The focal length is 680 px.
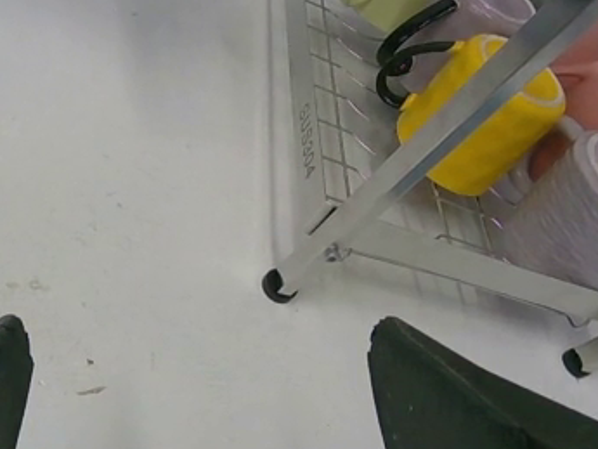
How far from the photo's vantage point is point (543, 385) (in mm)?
523

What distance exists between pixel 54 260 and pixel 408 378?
0.294 metres

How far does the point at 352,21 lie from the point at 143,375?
17.46 inches

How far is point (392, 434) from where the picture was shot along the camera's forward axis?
13.7 cm

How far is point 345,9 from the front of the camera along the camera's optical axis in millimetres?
683

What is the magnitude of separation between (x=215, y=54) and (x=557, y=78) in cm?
25.7

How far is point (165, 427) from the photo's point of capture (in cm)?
35.2

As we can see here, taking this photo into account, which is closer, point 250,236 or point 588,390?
point 250,236

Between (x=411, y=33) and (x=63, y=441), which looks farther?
(x=411, y=33)

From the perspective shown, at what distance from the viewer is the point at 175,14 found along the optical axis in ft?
1.839

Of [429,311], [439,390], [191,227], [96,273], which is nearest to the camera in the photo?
[439,390]

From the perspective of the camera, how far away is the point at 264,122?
537mm

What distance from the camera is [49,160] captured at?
412 mm

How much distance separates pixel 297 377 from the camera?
415 mm

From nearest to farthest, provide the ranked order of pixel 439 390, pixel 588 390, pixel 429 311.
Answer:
1. pixel 439 390
2. pixel 429 311
3. pixel 588 390

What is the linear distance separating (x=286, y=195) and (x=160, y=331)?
0.531 feet

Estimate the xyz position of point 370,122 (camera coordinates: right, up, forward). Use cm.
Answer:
(6.0, 8.8, 60.4)

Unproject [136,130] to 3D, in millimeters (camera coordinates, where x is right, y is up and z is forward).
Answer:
(-114, 65, 464)

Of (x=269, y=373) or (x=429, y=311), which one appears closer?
(x=269, y=373)

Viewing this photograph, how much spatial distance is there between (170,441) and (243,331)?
8.7 centimetres

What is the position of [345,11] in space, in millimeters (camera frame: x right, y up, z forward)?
(44, 208, 681)

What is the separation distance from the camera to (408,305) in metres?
0.500

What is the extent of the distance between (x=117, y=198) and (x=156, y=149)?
5.6cm
